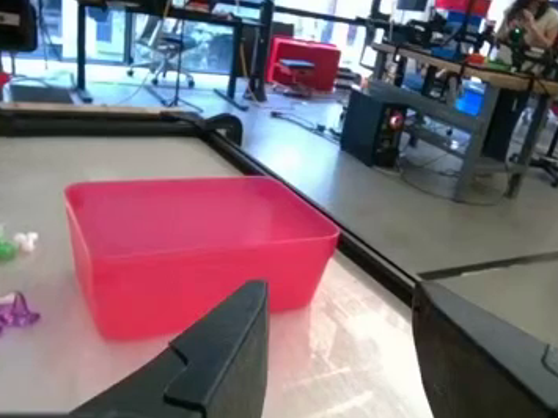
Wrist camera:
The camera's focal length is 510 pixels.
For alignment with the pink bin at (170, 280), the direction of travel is left.
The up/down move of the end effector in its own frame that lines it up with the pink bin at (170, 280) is 9.1 cm down.
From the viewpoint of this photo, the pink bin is 32.1 cm away.
